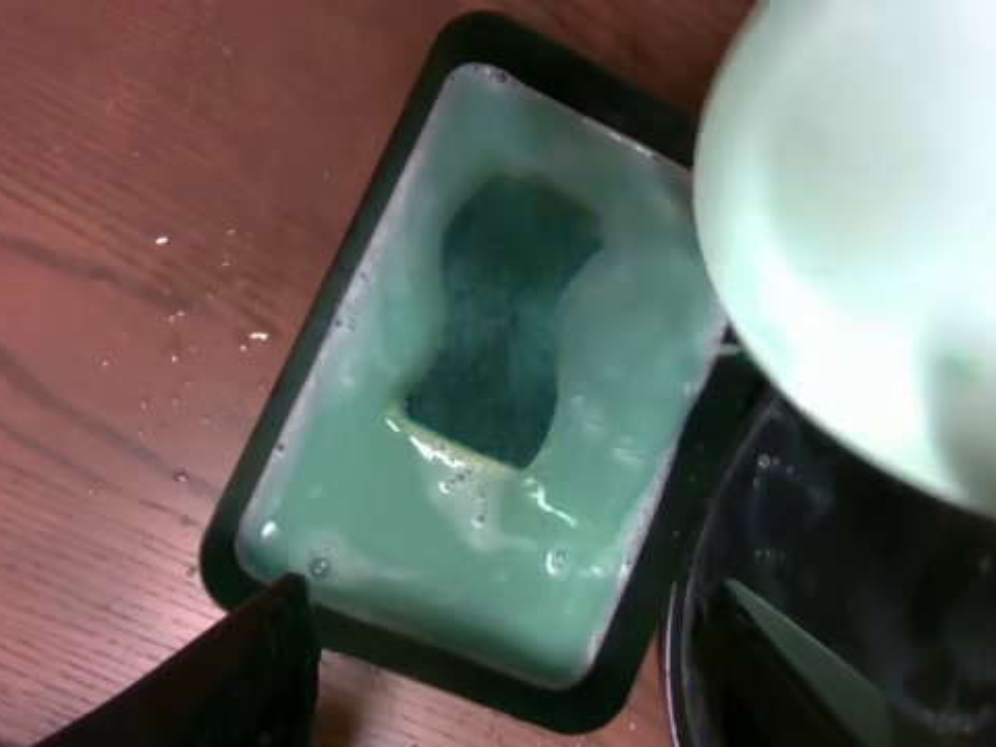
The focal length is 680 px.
how far sideways is the sponge at 519,235 from the tool tip
Answer in a sentence.
=> My estimate is 0.5 cm to the right.
What is the depth gap between the gripper fingertips and the sponge at 519,235, along the approach direction only? Tell me briefly.
=> The sponge at 519,235: 23.9 cm.
